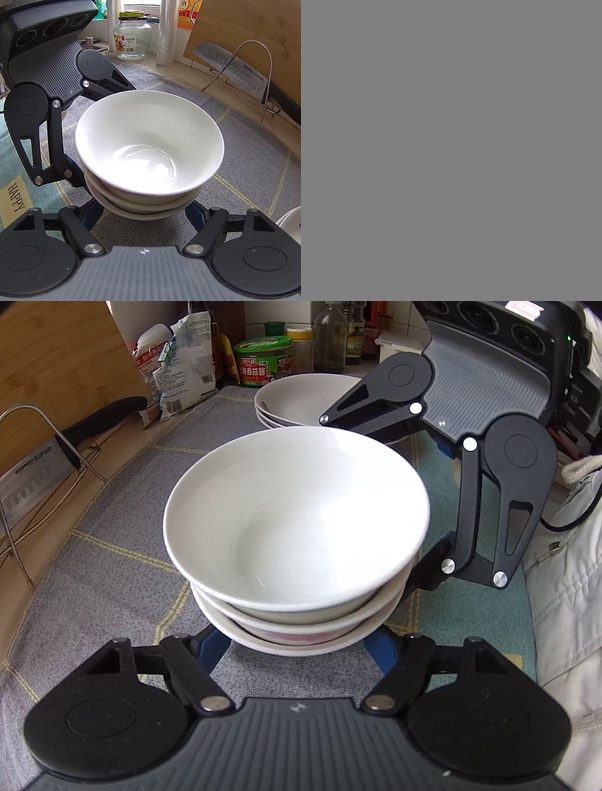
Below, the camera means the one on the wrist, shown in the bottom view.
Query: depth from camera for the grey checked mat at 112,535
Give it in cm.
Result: Approximately 21.8 centimeters.
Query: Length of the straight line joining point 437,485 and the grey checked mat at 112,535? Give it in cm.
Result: Approximately 32.3 centimeters.
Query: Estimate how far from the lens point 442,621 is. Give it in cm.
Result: Approximately 17.2 centimeters.
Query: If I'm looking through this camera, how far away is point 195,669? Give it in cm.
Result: Approximately 7.4 centimeters.
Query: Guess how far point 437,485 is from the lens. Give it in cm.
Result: Approximately 26.0 centimeters.
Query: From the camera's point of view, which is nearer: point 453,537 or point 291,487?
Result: Point 453,537.
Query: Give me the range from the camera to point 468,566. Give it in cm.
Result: Approximately 11.7 centimeters.
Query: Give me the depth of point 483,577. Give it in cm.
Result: Approximately 11.1 centimeters.
